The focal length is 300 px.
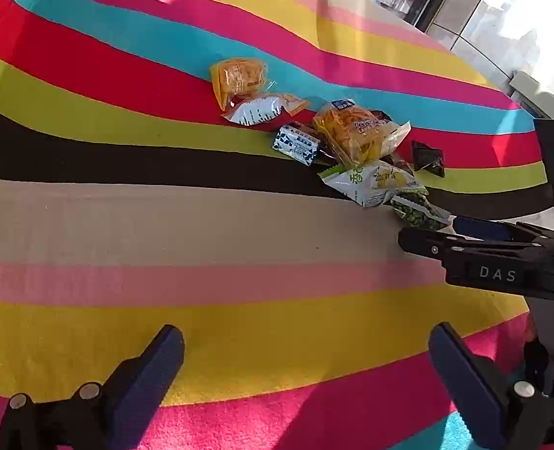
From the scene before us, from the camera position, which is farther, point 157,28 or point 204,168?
point 157,28

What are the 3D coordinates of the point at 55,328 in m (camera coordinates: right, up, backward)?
(-0.099, -0.043, -0.099)

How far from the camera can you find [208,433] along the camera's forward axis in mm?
94

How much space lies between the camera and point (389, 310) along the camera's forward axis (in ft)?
0.544

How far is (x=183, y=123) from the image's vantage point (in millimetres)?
236

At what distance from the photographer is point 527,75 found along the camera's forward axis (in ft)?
1.503

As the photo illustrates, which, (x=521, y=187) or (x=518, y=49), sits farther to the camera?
(x=518, y=49)

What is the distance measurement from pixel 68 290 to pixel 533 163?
0.602 meters

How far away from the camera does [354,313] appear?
157 mm

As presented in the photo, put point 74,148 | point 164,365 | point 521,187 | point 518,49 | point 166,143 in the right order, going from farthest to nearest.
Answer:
point 518,49
point 521,187
point 166,143
point 74,148
point 164,365

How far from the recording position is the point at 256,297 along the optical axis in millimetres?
147

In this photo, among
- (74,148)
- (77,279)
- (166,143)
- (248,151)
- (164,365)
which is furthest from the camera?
(248,151)

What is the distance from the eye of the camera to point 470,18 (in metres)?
0.413

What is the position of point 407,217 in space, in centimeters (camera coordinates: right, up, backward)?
(10.2, 0.7, -22.0)

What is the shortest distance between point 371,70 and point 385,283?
1.075 ft

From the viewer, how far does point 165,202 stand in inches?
6.73

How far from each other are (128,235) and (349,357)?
0.429 feet

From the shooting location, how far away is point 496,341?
6.79 inches

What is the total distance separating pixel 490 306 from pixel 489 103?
16.57 inches

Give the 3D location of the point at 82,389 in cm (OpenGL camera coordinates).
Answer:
(-6.0, -4.7, -6.5)

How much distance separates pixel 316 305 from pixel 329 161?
0.442 ft

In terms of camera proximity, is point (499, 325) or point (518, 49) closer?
point (499, 325)

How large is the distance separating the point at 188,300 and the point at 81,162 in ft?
0.413
